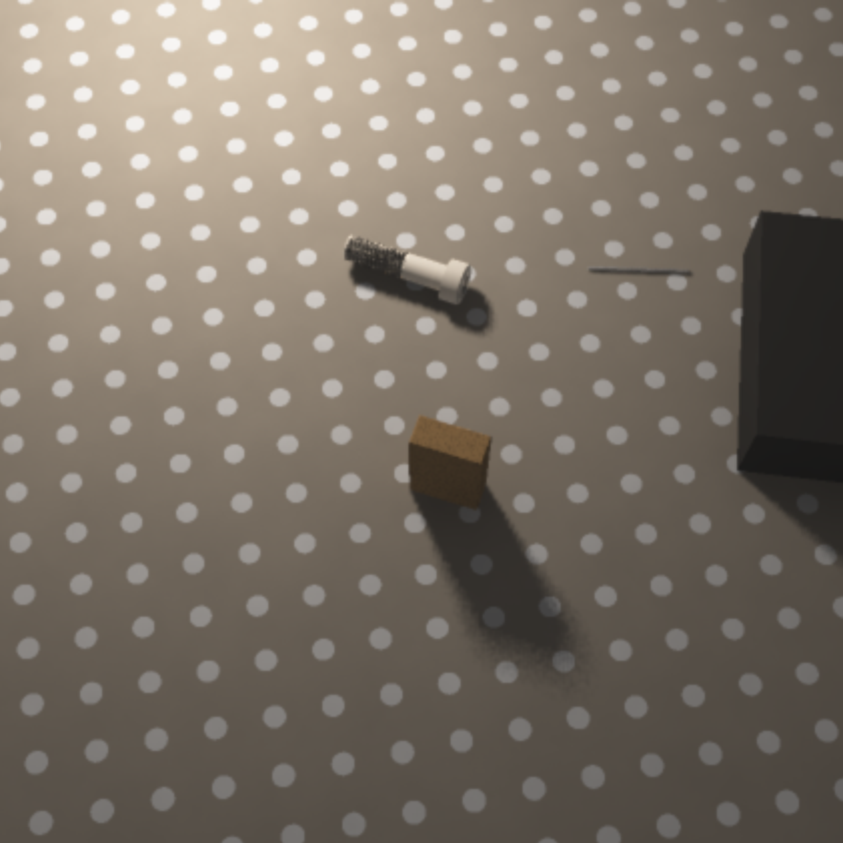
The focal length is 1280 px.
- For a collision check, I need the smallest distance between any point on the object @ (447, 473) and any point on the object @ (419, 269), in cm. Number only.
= 13
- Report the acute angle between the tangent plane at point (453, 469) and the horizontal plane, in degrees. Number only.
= 90
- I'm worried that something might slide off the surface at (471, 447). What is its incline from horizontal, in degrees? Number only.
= 0
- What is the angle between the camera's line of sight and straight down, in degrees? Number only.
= 27
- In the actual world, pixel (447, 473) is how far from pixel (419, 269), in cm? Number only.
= 18
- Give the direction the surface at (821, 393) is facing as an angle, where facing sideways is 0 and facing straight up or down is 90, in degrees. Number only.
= 90
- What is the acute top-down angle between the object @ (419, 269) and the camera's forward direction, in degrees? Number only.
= 69
